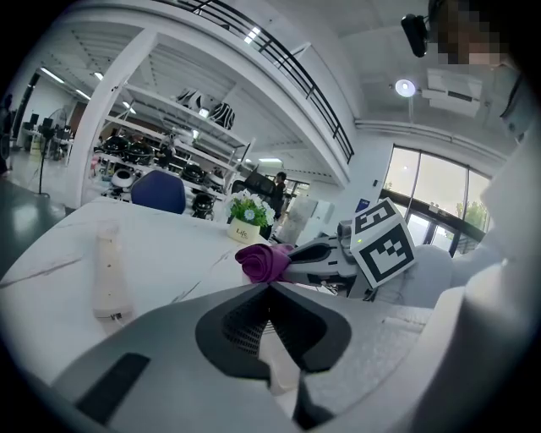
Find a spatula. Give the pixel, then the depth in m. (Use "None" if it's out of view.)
None
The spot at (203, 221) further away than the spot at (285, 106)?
no
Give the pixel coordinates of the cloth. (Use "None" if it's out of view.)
(264, 260)
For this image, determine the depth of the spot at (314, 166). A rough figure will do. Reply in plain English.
Maybe 3.88 metres.
